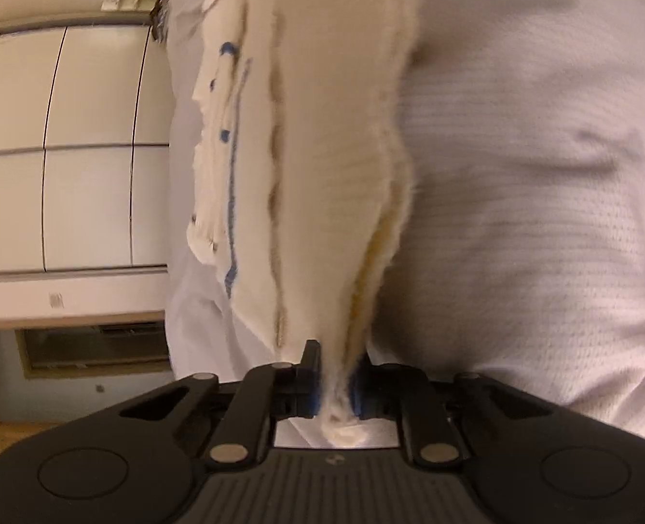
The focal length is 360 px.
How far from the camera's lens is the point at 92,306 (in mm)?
2034

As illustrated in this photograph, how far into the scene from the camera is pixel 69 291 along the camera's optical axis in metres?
1.935

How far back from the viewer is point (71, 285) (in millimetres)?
1936

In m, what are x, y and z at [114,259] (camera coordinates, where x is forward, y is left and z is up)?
(2.117, 1.390, 0.020)

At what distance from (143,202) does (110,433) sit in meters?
2.434

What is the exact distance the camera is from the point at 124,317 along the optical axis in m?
2.173

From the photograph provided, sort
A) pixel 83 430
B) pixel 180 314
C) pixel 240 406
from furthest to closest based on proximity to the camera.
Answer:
pixel 180 314 → pixel 240 406 → pixel 83 430

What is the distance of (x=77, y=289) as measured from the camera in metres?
1.966

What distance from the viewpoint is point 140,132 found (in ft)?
6.760

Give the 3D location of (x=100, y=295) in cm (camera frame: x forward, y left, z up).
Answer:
(206.1, 148.0, -21.5)

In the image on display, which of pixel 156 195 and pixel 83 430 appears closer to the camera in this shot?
pixel 83 430

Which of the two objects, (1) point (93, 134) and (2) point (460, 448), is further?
(1) point (93, 134)

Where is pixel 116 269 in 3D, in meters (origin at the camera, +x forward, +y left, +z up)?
(2.130, 1.378, -0.047)

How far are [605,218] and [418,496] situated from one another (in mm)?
100

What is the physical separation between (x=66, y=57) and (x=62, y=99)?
316mm

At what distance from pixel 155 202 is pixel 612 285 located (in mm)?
2469

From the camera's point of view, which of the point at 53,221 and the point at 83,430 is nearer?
the point at 83,430

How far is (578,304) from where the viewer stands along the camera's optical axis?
92mm

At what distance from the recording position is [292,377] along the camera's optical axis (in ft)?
0.344

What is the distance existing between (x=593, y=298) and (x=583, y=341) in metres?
0.014

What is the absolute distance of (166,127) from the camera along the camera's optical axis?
84.13 inches

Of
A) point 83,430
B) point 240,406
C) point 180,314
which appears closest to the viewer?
point 83,430

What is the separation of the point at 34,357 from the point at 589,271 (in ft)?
12.250
